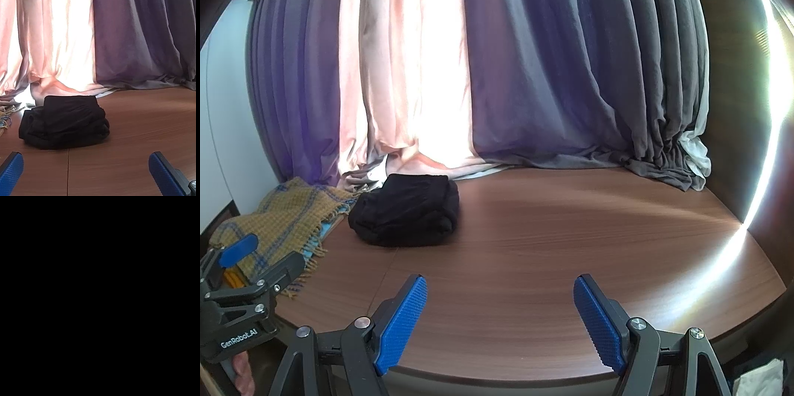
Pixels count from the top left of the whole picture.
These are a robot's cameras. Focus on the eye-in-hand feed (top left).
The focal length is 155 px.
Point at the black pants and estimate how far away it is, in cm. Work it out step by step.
Location: (64, 124)
Edges: (20, 122), (108, 122)
Apparent span = 108 - 20 = 88 px
Physical span ~ 26.2 cm
Depth = focal length * physical span / apparent span = 155 * 26.2 / 88 = 46.1 cm
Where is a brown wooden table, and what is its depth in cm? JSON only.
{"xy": [149, 129], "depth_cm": 46.7}
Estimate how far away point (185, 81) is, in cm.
74.4
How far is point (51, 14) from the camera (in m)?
0.532
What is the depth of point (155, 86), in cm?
74.7
